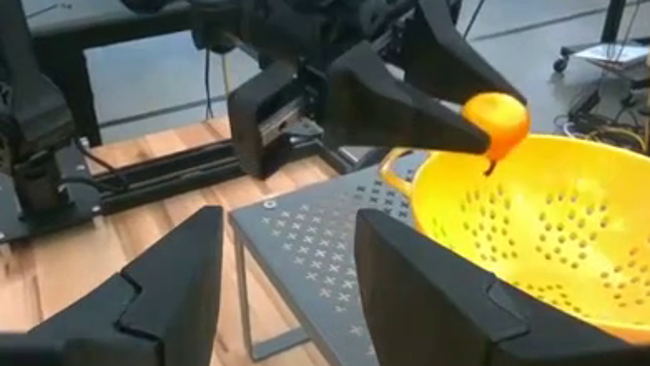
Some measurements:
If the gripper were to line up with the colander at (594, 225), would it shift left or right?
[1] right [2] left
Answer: 1
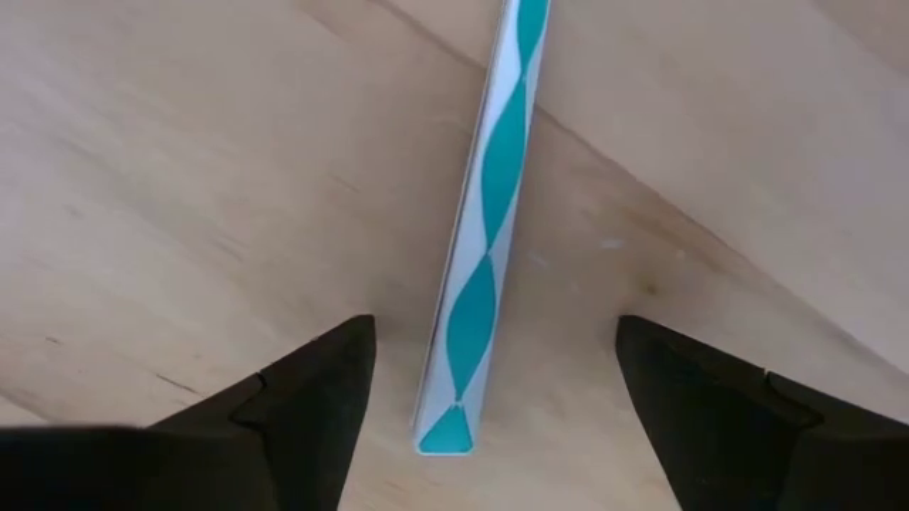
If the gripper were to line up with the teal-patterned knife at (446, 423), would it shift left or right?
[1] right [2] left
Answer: 2
